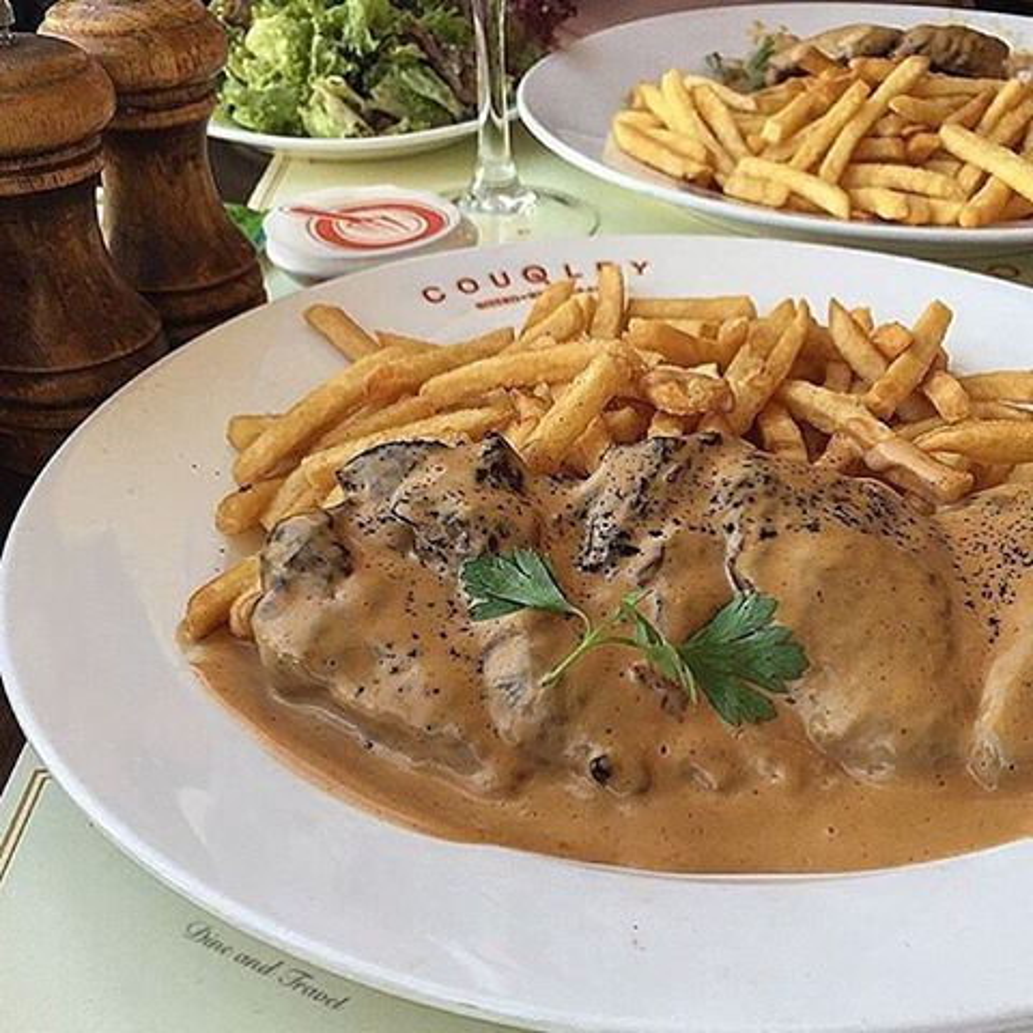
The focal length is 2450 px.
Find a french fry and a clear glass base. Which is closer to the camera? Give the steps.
French fry: pixel (414, 431), depth: about 79.5 cm
Clear glass base: pixel (528, 216), depth: about 104.2 cm
Compare the depths: 79.5 < 104.2
Answer: french fry
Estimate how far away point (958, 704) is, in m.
0.687
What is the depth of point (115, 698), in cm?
70.4
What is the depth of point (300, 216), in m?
0.993
